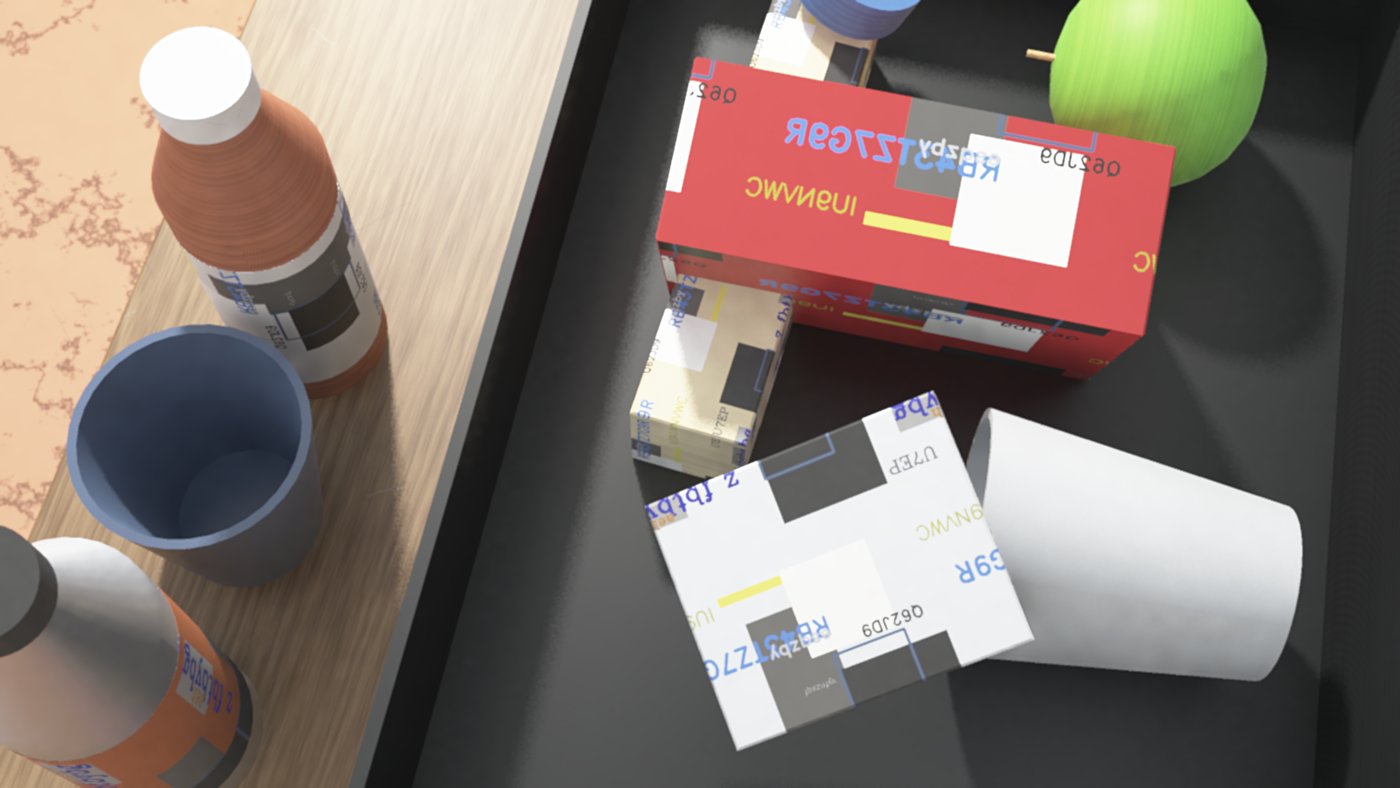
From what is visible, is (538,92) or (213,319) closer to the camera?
(213,319)

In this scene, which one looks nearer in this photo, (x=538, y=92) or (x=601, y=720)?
(x=601, y=720)

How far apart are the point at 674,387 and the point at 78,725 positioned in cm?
21.7

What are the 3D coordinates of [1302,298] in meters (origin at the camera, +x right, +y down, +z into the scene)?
(0.226, -0.036, 0.615)

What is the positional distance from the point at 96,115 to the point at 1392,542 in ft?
3.784

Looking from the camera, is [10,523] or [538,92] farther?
[10,523]

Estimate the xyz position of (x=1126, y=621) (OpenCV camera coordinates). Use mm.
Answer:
(130, 69, 500)

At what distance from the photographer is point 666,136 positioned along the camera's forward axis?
0.637 metres

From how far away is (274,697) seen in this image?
551 millimetres

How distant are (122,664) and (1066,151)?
12.63 inches

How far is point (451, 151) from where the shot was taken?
63.6 cm

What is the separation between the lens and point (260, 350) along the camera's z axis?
51.7 centimetres

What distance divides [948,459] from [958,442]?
12.4 cm

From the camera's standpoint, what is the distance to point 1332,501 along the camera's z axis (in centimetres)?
58.1

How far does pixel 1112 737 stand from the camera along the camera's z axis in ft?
1.799

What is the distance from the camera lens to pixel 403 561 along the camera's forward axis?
571mm

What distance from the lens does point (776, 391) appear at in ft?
1.954
